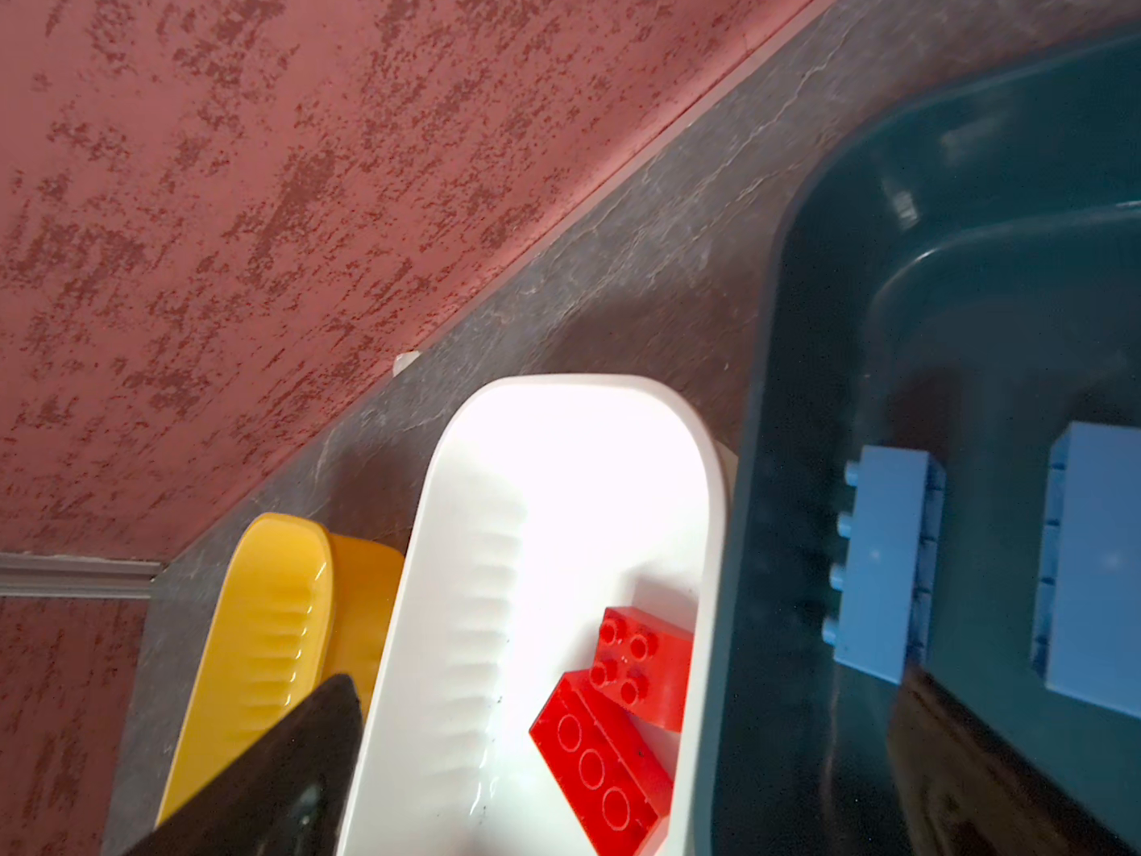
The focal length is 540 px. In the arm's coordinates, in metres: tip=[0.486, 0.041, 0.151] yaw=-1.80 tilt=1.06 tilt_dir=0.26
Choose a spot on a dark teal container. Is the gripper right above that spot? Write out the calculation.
Dark teal container: at (1108, 265)
Going straight down, the gripper lands at: (848, 679)
Offset right in the image ≈ 0.099 m
Offset up in the image ≈ 0.111 m
Image right, in the arm's axes = (cos(yaw), sin(yaw)) = (cos(-1.80), sin(-1.80)) = (-0.227, -0.974)
Image up, in the arm's axes = (-sin(yaw), cos(yaw)) = (0.974, -0.227)
Move = offset right · image right + offset up · image up = 0.099 · (-0.227, -0.974) + 0.111 · (0.974, -0.227) = (0.086, -0.122) m
Goal = tip + move = (0.486, 0.041) + (0.086, -0.122) = (0.572, -0.081) m
Length of the move = √(0.086² + (-0.122)²) = 0.149 m
Lined up (within 0.02 m)? 0.149 ≥ 0.02, so no
